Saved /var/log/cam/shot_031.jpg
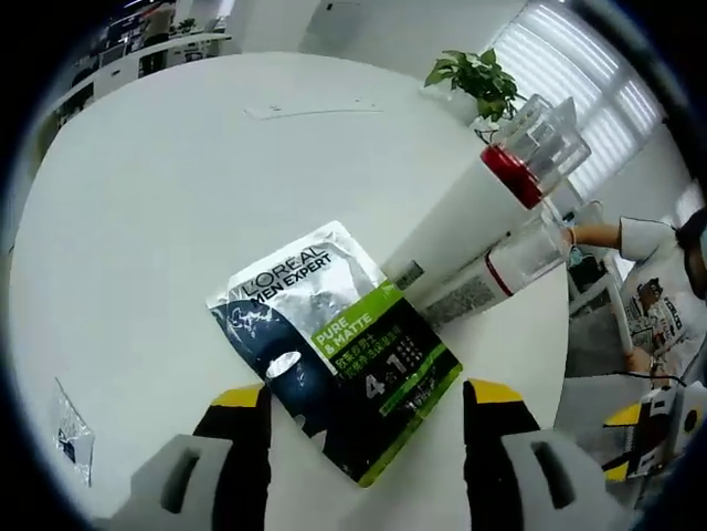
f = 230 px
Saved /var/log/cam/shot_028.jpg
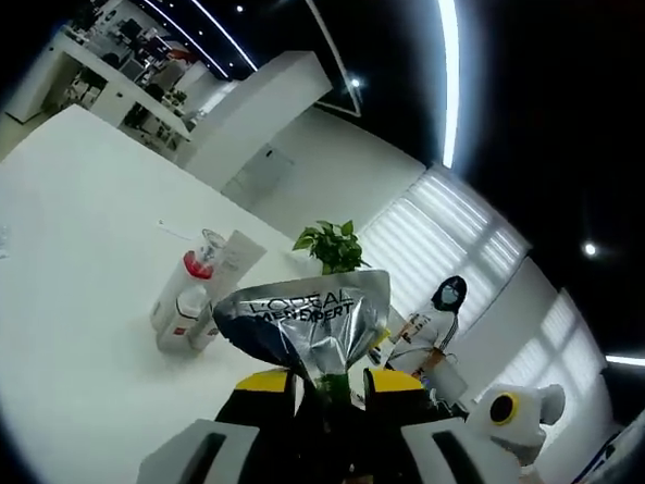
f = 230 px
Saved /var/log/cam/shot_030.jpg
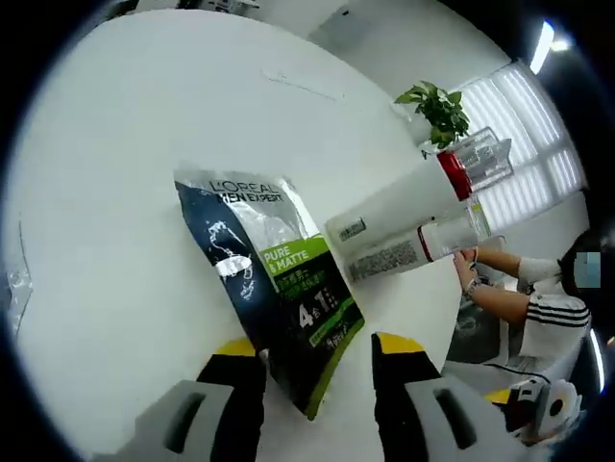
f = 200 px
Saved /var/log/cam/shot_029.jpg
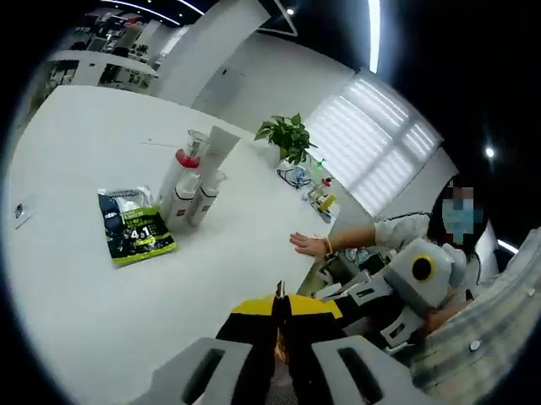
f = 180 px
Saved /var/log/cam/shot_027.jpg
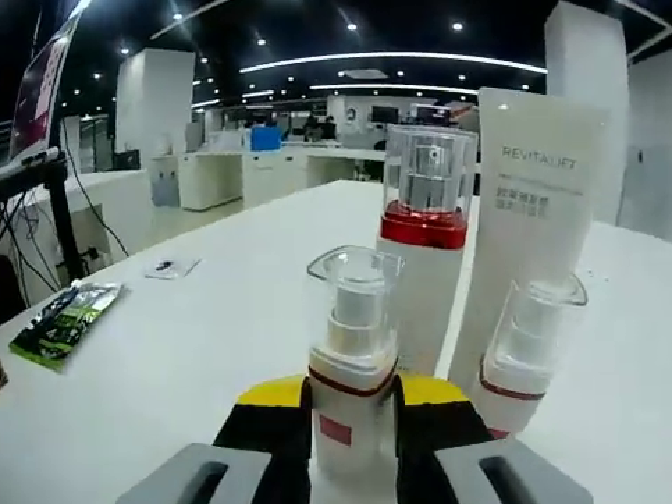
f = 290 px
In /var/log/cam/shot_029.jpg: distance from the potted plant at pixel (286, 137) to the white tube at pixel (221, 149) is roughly 33 inches
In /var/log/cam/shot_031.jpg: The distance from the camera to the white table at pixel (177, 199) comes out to 6 inches.
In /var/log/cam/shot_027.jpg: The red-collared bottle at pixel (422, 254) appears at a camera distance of 4 inches.
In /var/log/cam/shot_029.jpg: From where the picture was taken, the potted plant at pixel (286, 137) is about 40 inches away.
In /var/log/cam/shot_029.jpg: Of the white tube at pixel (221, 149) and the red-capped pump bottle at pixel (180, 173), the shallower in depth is the red-capped pump bottle.
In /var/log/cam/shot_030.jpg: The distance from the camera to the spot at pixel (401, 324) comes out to 9 inches.
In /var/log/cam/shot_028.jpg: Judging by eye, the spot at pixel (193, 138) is 94 inches from the camera.
